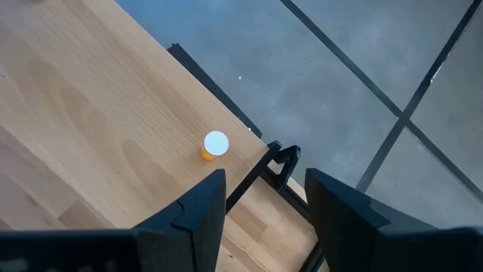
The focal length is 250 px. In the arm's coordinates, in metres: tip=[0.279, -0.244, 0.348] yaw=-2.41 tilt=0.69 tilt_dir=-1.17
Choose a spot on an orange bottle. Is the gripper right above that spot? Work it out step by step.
Orange bottle: pixel (215, 146)
Going straight down, the gripper lands at: (211, 197)
Offset right in the image ≈ -0.006 m
Offset up in the image ≈ 0.050 m
Image right, in the arm's axes = (cos(yaw), sin(yaw)) = (cos(-2.41), sin(-2.41)) = (-0.744, -0.668)
Image up, in the arm's axes = (-sin(yaw), cos(yaw)) = (0.668, -0.744)
Move = offset right × image right + offset up × image up = -0.006 × (-0.744, -0.668) + 0.050 × (0.668, -0.744) = (0.038, -0.033) m
Target = tip + move = (0.279, -0.244) + (0.038, -0.033) = (0.317, -0.277) m
Length of the move = √(0.038² + (-0.033)²) = 0.050 m
Lined up (within 0.02 m)? 0.050 ≥ 0.02, so no
